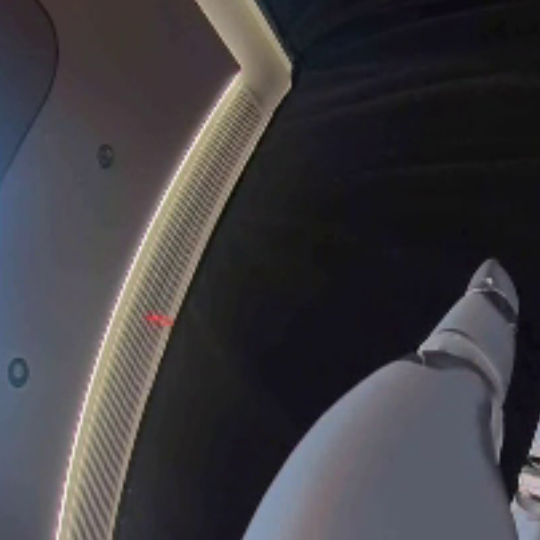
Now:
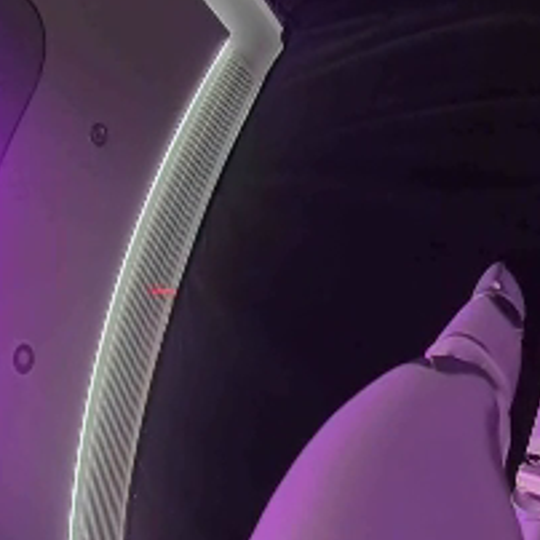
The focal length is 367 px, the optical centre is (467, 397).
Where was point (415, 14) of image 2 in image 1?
[423, 66]
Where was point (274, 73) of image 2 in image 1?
[280, 112]
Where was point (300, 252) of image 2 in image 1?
[299, 299]
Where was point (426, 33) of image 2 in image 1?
[432, 87]
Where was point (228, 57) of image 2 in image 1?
[237, 91]
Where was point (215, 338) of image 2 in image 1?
[210, 375]
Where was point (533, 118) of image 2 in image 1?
[534, 183]
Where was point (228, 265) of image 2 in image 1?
[227, 303]
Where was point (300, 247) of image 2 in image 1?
[300, 294]
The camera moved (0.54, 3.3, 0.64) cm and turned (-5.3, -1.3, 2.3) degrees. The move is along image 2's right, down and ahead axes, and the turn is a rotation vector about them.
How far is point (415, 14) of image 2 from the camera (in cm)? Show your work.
Same point in image 1: (423, 66)
Lens distortion: too large to triangulate
Estimated depth ≈ 94.5 cm
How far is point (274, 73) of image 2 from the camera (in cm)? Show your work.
Same point in image 1: (280, 112)
Lens distortion: too large to triangulate
Estimated depth ≈ 119.1 cm
